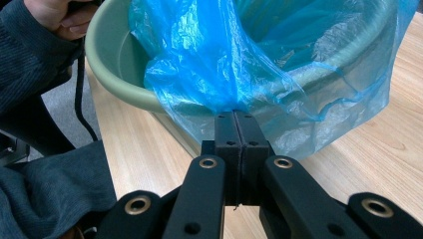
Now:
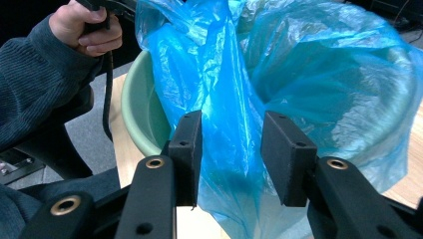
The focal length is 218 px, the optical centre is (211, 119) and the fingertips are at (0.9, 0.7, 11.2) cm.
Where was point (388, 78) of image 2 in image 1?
out of view
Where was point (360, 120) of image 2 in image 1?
[340, 37]
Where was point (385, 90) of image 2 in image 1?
[369, 7]
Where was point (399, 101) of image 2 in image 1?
[380, 19]
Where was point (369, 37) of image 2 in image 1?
out of view
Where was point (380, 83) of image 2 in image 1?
[365, 0]
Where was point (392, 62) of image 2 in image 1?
out of view
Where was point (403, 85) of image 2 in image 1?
[386, 3]
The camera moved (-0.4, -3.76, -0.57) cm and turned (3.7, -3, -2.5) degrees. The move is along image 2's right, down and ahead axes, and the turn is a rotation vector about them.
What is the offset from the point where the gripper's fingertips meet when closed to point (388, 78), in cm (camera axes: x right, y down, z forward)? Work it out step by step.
In image 1: out of view, so can't triangulate
Estimated depth ≈ 14.3 cm
Right of the camera ≈ 11.8 cm
Down from the camera ≈ -2.7 cm
Offset = (right, down, depth) - fingertips = (11.8, -2.7, 14.3) - (0.9, 0.7, 11.2) = (10.9, -3.4, 3.1) cm
Between the fingers? no
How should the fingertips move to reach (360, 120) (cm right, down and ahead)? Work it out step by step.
In image 1: (340, 37)
Lens distortion: small
Corrected for the turn = (340, 37) rotated by (-3.7, 3, 2.5) degrees = (356, 56)
Shift in y = 56 - 120 = -64 px
Pixels from centre = 56 - 119 = -63 px
Depth = (focal length × move down - pixels from centre × move ahead) / shift = (218 × (-3.76) - (-63) × (-0.57)) / (-64) = (-819.68 - 35.91) / (-64) = -855.59 / (-64) = 13.4 cm
Right of the camera = (x - centre x) × depth / focal length = (360 - 211) × 13.4 / 218 = 9.2 cm
Down from the camera = (y - centre y) × depth / focal length = (120 - 119) × 13.4 / 218 = 0.1 cm
Offset = (right, down, depth) - fingertips = (9.2, 0.1, 13.4) - (0.9, 0.7, 11.2) = (8.3, -0.6, 2.2) cm
Between the fingers? no
